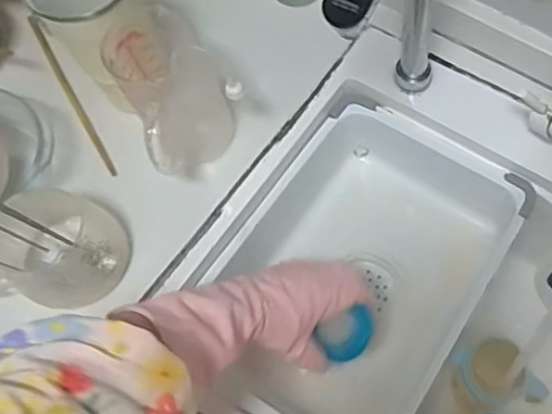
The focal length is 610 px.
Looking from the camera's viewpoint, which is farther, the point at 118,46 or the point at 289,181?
the point at 289,181

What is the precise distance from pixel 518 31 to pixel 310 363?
0.40m

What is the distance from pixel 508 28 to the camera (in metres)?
0.62

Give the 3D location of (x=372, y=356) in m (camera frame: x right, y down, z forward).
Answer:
(0.112, 0.169, 0.684)

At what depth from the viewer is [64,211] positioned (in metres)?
0.60

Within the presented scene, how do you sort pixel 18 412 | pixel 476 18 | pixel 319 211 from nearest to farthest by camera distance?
pixel 18 412, pixel 476 18, pixel 319 211

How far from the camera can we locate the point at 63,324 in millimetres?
389

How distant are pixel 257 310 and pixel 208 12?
414 millimetres

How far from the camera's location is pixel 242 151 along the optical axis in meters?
0.67

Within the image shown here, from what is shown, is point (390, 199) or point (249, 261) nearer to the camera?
point (249, 261)

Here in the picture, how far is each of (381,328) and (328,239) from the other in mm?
132

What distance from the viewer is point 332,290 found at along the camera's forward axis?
0.55 metres

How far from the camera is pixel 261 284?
0.52 meters

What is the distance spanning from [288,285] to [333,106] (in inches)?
9.74

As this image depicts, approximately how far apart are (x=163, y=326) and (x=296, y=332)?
5.34 inches

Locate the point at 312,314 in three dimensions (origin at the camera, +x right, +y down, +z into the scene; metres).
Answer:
(0.035, 0.094, 0.539)

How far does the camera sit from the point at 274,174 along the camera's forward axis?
0.67m

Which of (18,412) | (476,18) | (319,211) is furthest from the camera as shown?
(319,211)

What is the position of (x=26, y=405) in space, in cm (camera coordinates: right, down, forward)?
(-12.2, 10.2, 34.8)

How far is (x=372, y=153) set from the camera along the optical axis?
762 mm

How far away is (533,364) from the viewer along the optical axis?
2.313 ft

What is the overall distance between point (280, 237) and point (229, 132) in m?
0.13
